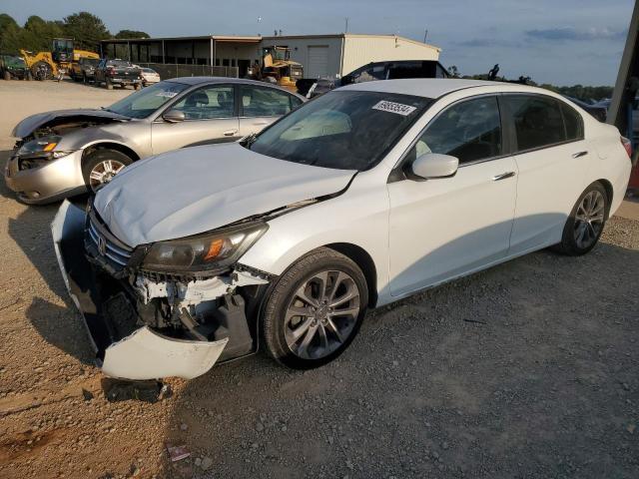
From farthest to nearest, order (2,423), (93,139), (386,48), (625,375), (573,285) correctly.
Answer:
(386,48) > (93,139) > (573,285) > (625,375) > (2,423)

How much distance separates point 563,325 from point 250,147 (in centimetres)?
283

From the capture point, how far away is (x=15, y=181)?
560 cm

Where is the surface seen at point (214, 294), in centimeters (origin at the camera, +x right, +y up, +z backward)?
(-55, -29, -257)

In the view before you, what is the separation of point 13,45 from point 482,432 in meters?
68.8

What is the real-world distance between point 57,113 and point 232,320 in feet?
16.6

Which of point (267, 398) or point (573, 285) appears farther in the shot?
point (573, 285)

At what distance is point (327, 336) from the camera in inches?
124

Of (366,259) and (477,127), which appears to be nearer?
(366,259)

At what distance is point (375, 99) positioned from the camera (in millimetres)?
3781

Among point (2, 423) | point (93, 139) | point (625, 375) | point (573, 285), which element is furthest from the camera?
point (93, 139)

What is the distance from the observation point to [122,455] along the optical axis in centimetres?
241

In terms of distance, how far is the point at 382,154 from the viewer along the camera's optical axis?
3242 mm

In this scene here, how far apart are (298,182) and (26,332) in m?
2.16

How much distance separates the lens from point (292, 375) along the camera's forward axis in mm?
3057

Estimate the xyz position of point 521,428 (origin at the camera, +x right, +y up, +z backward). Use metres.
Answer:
(1.11, -1.04, -2.69)

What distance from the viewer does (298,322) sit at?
3000 mm

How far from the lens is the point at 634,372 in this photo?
10.5ft

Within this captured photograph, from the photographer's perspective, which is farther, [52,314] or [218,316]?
[52,314]

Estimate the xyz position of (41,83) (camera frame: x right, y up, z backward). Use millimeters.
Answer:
(-20064, 11275, -35375)

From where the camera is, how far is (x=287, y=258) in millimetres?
2699

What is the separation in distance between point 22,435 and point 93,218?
4.33 ft

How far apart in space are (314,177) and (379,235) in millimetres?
551
